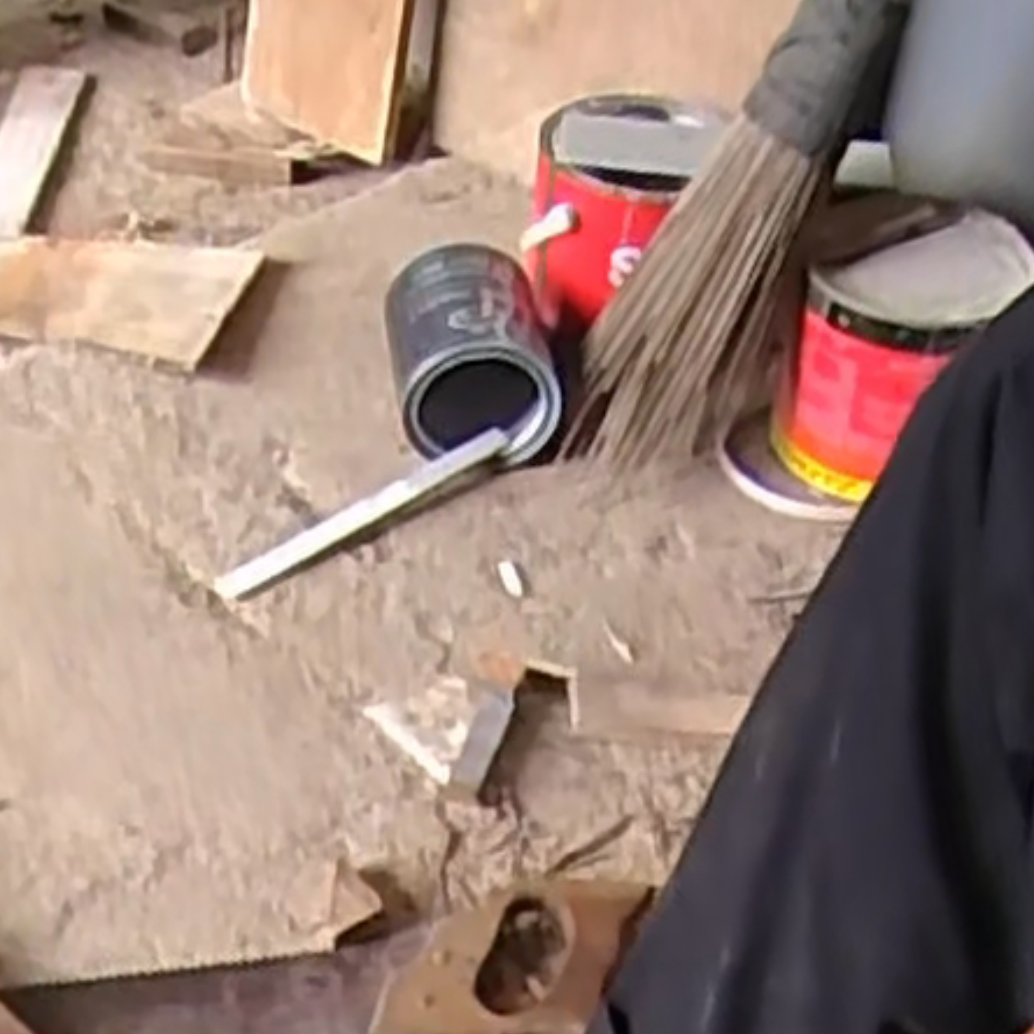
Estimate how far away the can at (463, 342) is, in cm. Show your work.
Edges: (441, 244), (440, 457)
Physical span ≈ 15.0 cm
Span in the image = √((441 - 440)² + (457 - 244)²) = 213 px
Focal length ≈ 1710 px
Depth = focal length × physical span / span in the image = 1710 × 15.0 / 213 = 120.4 cm
